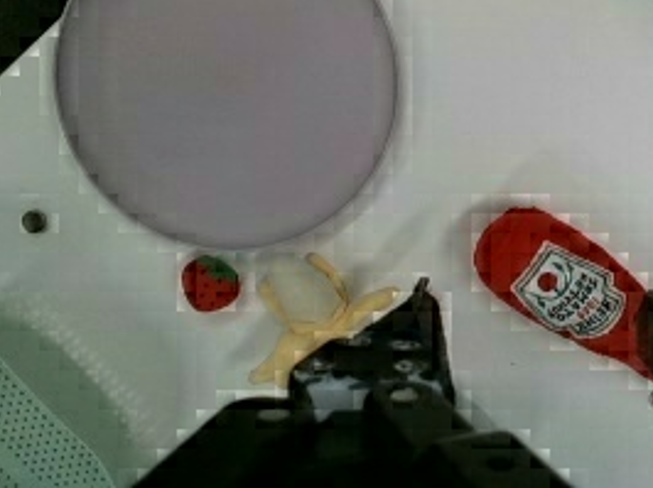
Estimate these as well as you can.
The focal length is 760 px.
<question>If this image had been mistakenly mirrored left-to-right, on which side of the strawberry at (209, 280) would the peeled banana appear, left or right?
(A) left
(B) right</question>
<answer>A</answer>
<question>Suppose the image is mirrored so that its left and right trade places. Is the strawberry at (209, 280) then on the right or left side?
(A) right
(B) left</question>
<answer>A</answer>
